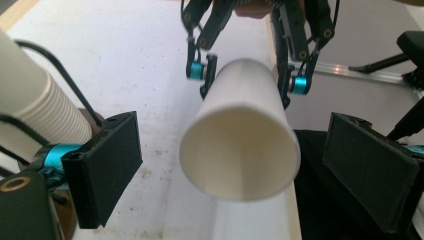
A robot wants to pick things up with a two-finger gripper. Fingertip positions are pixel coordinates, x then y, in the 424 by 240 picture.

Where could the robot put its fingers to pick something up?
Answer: [[195, 93], [292, 120]]

